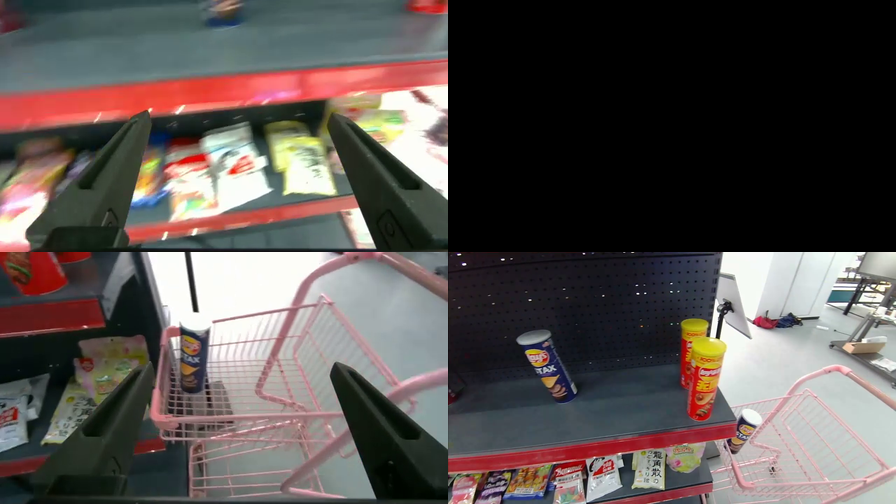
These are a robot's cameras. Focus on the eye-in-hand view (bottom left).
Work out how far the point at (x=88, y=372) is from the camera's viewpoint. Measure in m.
0.58 m.

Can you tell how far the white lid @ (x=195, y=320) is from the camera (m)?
0.48 m.

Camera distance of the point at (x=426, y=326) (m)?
1.86 m.

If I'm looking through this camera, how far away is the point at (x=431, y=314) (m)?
1.97 m.

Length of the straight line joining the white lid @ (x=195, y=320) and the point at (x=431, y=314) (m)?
2.43 m.

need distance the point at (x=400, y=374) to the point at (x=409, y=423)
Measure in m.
1.82 m.

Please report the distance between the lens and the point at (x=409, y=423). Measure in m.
0.08 m.

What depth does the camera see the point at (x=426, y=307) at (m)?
2.03 m.

